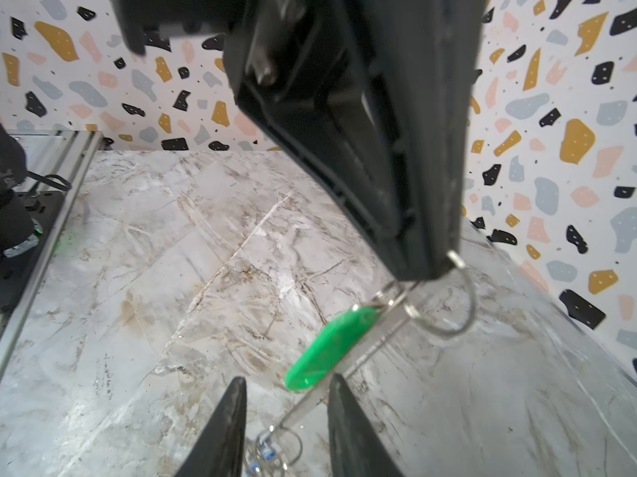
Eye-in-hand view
Range to point (62, 322)? 26.1 centimetres.
How far would I have to move to get from point (454, 336) to point (409, 386) in a straight line? 10.5 centimetres.
Of the two, point (454, 336) and point (171, 158), which is closest to the camera? Point (454, 336).
what is distance between point (102, 244) and point (330, 428) 39.3 centimetres.
Tell me the distance from the camera to point (330, 428). 9.4 centimetres.
Could you estimate how far point (306, 324) is from the camera? 33.4 centimetres.
What's the distance from my viewpoint to point (409, 386)? 31.5 centimetres.
